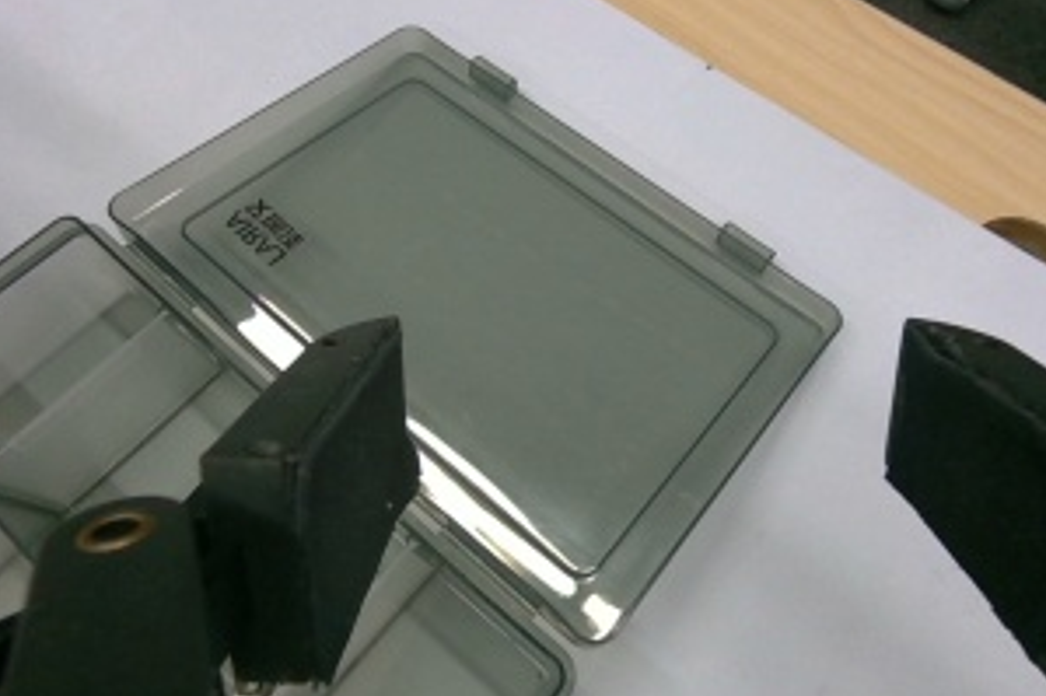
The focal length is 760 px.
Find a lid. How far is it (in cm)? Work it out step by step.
Pixel: (400, 197)
Edge pixels: (266, 109), (720, 482)
Size in pixels = sqrt((720 - 266)^2 + (482 - 109)^2) = 588 px
Real size ≈ 21.2 cm
Depth = focal length * real size / size in pixels = 760 * 21.2 / 588 = 27.4 cm
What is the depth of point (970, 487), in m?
0.085
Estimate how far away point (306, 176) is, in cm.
26.5
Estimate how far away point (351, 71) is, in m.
0.289
